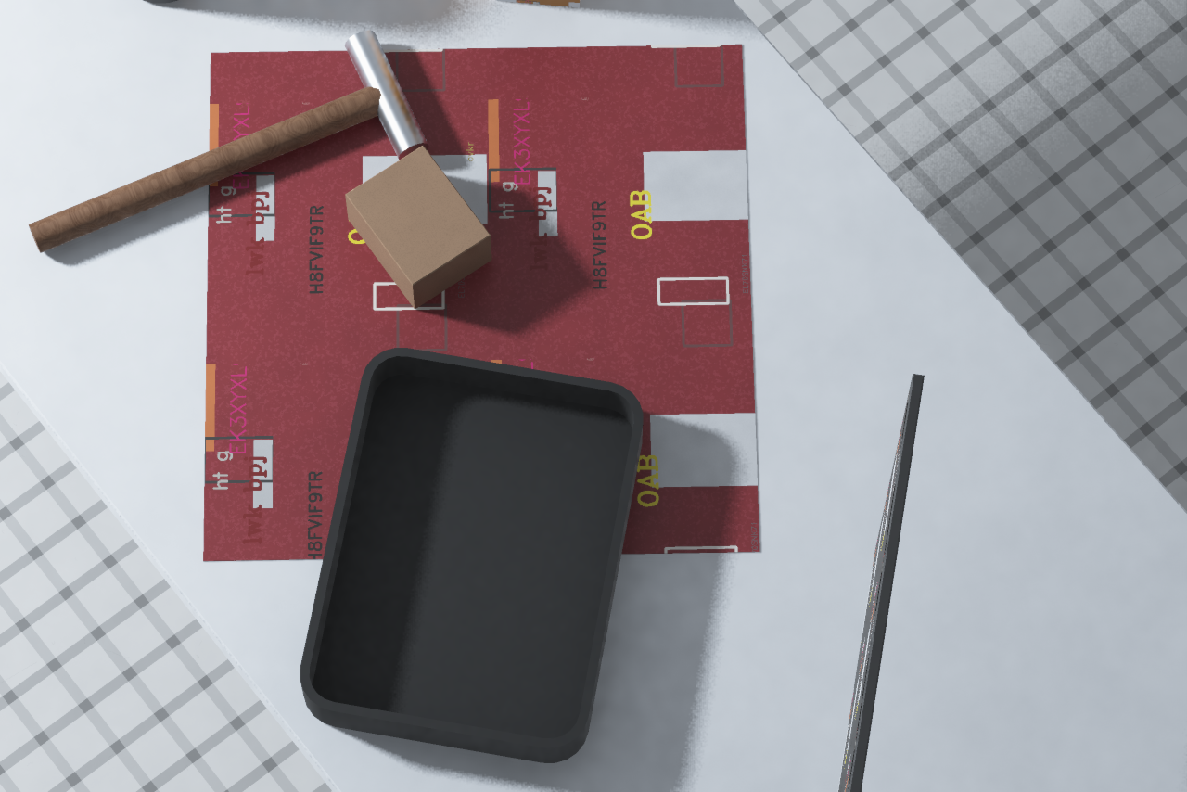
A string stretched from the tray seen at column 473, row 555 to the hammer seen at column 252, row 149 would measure 1.3ft.
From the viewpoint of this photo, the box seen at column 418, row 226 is 10.8ft away.
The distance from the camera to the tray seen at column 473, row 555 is 10.7ft.
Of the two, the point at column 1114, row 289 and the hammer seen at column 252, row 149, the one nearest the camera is the hammer seen at column 252, row 149.
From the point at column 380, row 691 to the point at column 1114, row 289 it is 3.6ft.
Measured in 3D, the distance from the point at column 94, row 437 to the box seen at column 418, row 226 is 1.0ft.
